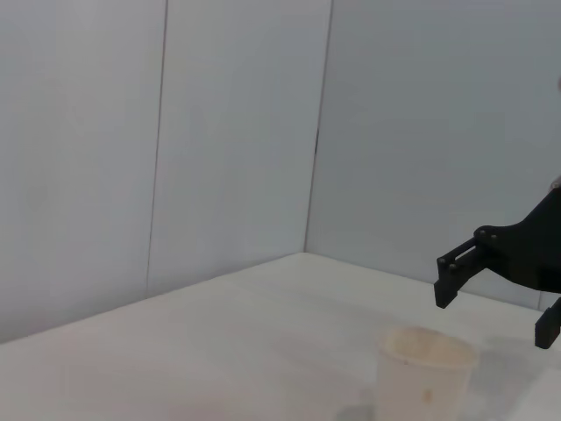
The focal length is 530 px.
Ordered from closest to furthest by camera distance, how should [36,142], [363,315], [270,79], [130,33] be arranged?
[36,142], [130,33], [363,315], [270,79]

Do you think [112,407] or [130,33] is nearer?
[112,407]

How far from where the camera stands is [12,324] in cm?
48.8

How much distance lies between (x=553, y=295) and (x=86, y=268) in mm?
593

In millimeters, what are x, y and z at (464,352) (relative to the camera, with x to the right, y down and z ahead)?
(132, 97, 376)

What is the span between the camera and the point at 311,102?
84.0 centimetres

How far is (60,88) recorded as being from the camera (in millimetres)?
484

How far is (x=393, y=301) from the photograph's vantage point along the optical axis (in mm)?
709

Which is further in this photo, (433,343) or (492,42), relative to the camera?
(492,42)

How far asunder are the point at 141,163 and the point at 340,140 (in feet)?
1.229

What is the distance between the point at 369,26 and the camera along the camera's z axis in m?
0.811

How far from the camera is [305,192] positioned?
0.872 metres

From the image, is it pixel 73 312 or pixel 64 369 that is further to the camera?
pixel 73 312

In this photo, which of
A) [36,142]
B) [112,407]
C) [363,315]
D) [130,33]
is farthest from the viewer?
[363,315]

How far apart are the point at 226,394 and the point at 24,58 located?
324 millimetres

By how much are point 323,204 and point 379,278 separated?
15.5 centimetres

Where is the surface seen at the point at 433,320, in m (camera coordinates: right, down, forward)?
(0.194, 0.132, 0.657)

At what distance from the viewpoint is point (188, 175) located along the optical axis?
25.16 inches

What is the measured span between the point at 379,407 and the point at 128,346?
0.769ft

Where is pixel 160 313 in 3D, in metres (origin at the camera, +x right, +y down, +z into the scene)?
(-0.121, 0.107, 0.571)

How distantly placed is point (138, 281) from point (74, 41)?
263 millimetres

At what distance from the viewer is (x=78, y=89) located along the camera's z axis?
49.8cm

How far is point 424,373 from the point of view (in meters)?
0.346
